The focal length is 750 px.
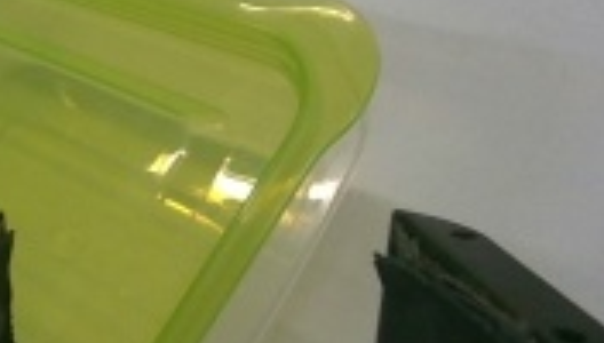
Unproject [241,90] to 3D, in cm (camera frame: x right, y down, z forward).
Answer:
(-1.6, -2.0, 19.3)

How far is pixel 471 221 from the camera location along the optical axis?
162 millimetres

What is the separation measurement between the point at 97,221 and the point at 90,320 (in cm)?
2.6

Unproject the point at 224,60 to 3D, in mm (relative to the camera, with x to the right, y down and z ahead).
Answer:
(-21, -29, 197)

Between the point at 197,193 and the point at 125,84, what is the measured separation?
0.04m

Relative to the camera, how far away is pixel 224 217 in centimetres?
17.8

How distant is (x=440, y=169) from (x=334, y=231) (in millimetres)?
26

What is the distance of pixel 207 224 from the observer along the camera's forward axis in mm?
179

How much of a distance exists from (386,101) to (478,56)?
0.02m

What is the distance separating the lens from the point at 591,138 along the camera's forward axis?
16.3 cm

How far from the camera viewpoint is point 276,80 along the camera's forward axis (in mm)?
192

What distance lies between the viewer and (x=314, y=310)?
163 millimetres

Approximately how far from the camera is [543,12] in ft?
0.59

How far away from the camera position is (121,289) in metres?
0.18

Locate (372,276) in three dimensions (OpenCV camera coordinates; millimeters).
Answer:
(14, 22, 163)

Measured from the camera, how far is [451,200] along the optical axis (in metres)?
0.17

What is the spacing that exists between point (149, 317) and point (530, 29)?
10.6cm
